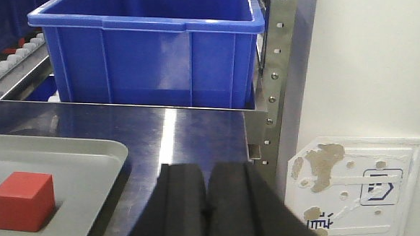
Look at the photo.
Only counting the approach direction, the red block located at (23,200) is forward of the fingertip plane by 13.9 centimetres.
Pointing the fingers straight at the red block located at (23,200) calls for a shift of 14.5 centimetres left and 11.7 centimetres down.
